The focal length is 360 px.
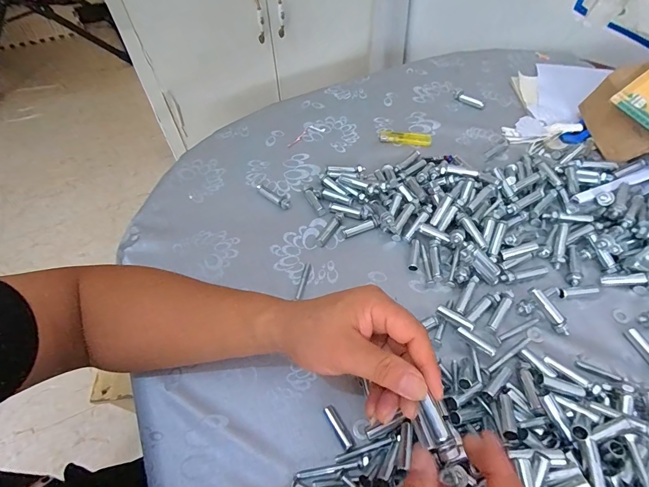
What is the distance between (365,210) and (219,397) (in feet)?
0.888

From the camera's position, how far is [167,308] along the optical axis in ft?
1.021

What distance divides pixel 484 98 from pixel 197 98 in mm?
835

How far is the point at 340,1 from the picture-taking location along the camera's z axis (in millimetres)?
1077

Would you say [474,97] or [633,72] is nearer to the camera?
[633,72]

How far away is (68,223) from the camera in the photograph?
4.793 ft

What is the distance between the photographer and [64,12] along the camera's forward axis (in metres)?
1.886

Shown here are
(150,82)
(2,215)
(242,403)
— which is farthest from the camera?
(2,215)

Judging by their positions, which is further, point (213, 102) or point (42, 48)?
point (42, 48)

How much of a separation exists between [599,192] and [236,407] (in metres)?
0.482

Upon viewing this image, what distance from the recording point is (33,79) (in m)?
1.926

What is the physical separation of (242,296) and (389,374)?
5.67 inches

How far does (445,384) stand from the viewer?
337mm

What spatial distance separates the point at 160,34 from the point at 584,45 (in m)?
0.980

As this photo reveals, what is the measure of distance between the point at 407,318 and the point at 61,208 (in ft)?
5.470

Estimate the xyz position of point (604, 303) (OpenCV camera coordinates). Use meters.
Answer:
(0.300, 0.064, 0.382)

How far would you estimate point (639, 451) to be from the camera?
11.00 inches

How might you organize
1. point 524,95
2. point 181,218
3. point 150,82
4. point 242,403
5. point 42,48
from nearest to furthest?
1. point 242,403
2. point 181,218
3. point 524,95
4. point 150,82
5. point 42,48

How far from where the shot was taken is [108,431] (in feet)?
3.330

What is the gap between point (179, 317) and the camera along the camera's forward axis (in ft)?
1.003

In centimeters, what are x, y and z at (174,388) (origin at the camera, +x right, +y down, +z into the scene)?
(-14.5, 14.0, 34.4)

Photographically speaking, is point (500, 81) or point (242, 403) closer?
point (242, 403)

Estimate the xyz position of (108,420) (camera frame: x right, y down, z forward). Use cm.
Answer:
(-62.6, 51.2, 103.3)
